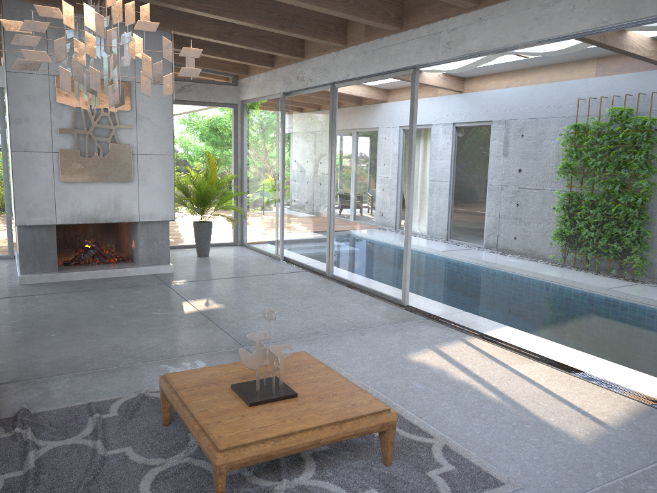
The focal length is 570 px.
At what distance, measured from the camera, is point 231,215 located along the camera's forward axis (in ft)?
36.0

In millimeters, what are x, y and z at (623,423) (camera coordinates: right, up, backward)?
(1988, -1194, -3829)

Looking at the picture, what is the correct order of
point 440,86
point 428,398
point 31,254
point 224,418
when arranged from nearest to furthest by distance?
point 224,418
point 428,398
point 31,254
point 440,86

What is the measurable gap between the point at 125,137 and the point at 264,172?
2749mm

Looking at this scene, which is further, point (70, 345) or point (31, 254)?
point (31, 254)

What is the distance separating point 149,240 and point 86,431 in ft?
16.5

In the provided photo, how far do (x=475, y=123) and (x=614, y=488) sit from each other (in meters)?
9.18

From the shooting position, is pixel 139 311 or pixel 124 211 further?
pixel 124 211

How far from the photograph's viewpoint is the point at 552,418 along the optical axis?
389cm

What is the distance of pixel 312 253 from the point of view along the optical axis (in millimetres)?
8746

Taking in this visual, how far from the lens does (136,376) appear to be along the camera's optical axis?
4451 mm

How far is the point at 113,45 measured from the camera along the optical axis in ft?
8.10

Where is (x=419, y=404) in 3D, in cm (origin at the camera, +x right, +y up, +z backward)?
(65, -113, -405)

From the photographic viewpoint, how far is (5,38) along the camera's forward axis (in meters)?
6.94

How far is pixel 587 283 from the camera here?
27.0 ft

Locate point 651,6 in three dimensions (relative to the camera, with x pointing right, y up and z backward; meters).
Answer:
(2.22, 1.65, -3.91)

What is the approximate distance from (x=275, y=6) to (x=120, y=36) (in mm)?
2310

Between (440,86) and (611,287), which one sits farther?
(440,86)

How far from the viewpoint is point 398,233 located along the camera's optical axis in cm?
681

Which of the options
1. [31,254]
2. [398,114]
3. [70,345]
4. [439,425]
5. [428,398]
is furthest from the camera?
[31,254]

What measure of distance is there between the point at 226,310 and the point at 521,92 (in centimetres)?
695

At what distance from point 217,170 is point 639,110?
22.0ft

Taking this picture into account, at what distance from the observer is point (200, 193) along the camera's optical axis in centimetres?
946
